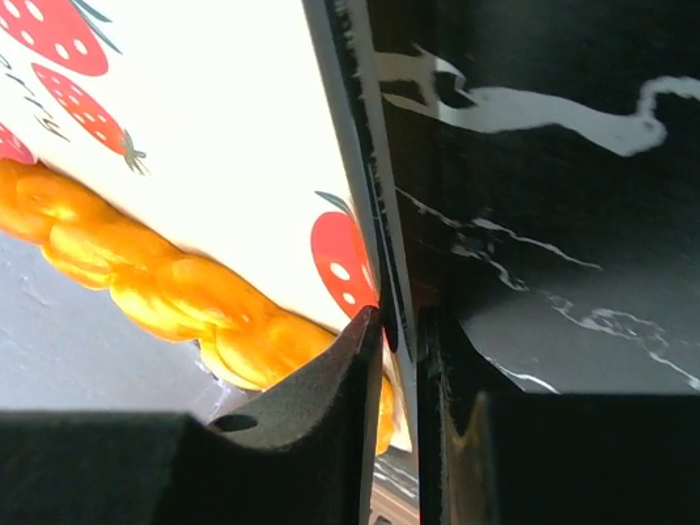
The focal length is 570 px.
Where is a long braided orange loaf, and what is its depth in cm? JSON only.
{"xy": [181, 293], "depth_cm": 21.0}
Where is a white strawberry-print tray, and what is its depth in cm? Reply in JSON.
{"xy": [104, 54], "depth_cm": 13.7}
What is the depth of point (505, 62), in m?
0.076
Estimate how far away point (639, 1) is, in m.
0.060
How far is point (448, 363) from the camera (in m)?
0.101
